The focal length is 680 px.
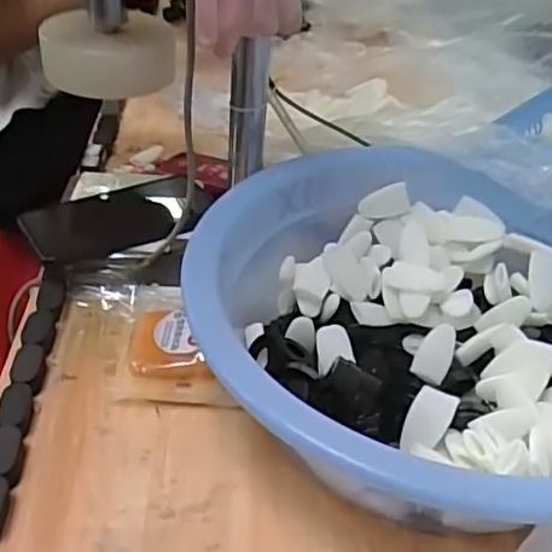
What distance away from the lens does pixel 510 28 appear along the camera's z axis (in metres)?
1.083

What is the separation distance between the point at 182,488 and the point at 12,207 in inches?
24.43

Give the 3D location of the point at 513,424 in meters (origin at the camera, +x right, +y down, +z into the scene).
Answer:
(0.147, 0.092, 0.418)

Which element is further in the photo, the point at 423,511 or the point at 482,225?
the point at 482,225

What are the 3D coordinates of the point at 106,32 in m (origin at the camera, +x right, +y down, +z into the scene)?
(-0.125, -0.180, 0.505)

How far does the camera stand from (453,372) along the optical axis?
50.0cm

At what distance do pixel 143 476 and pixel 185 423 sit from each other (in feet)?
0.168

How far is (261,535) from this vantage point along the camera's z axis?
40.3 cm

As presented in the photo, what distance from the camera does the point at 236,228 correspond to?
535mm

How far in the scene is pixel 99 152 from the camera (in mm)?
735

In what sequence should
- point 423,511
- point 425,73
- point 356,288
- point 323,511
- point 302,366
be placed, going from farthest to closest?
point 425,73 → point 356,288 → point 302,366 → point 323,511 → point 423,511

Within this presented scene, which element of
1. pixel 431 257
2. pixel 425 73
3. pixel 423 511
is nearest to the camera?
pixel 423 511

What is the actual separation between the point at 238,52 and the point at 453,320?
252 millimetres

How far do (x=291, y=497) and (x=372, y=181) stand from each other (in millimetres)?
278

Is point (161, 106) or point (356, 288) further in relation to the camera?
point (161, 106)

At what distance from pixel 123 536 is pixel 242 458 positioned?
0.089 meters

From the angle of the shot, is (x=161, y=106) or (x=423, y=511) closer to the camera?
(x=423, y=511)

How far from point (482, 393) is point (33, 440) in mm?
311

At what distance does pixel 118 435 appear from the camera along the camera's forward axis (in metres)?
0.459

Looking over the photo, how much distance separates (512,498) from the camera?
0.305 metres

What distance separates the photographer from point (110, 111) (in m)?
0.812

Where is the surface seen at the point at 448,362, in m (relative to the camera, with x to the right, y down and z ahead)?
(0.128, 0.065, 0.504)

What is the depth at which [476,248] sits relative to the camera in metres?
0.563
